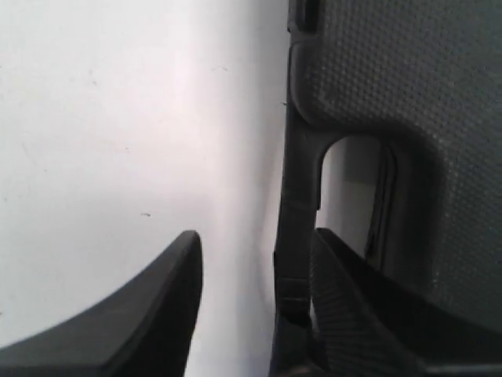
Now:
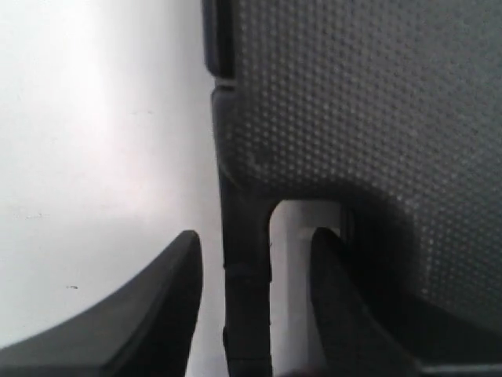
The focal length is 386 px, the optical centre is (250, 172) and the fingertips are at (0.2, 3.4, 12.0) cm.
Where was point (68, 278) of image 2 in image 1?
[143, 207]
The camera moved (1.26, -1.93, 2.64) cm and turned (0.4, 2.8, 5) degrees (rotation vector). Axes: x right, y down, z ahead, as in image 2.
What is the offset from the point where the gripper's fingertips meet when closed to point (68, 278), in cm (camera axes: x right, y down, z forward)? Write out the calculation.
Same point in image 1: (143, 207)
Lens distortion: small
Without the rotation = (143, 207) rotated by (-0.4, -2.8, -5) degrees = (126, 220)
Disparity in x = 126 - 68 = 58 px
Pixels from centre = 126 - 250 = -124 px
Depth = (focal length × move right - pixels from centre × move ahead) / disparity = (386 × 1.26 - (-124) × 2.64) / 58 = (486.36 - (-327.36)) / 58 = 813.72 / 58 = 14.0 cm
Right of the camera = (x - centre x) × depth / focal length = (68 - 250) × 14.0 / 386 = -6.6 cm
Down from the camera = (y - centre y) × depth / focal length = (278 - 172) × 14.0 / 386 = 3.8 cm
From the fingertips = (right, down, depth) - fingertips = (-6.6, 3.8, 14.0) - (0.2, 3.4, 12.0) = (-6.8, 0.4, 2.0) cm
Between the fingers? no
